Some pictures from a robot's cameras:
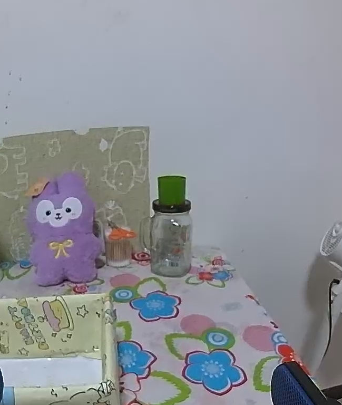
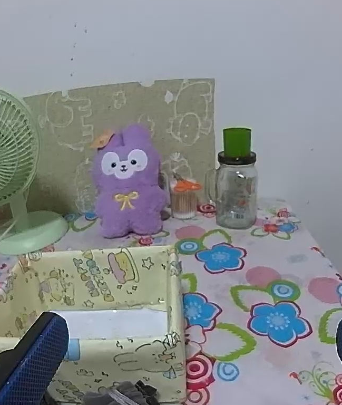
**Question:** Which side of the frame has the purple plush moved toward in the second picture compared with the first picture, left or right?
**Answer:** right

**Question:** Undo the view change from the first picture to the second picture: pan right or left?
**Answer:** right

